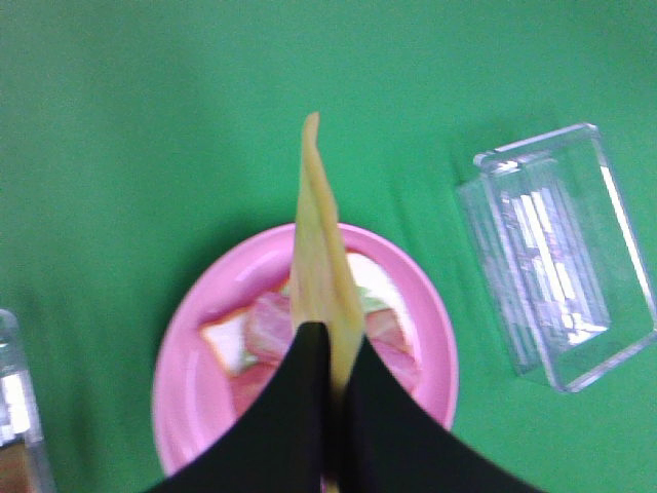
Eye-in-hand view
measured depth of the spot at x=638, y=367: 48.6cm
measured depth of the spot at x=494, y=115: 46.3cm
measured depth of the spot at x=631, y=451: 46.7cm
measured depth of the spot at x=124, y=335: 31.8cm
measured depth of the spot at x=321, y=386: 9.0cm
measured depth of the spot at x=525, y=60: 48.9cm
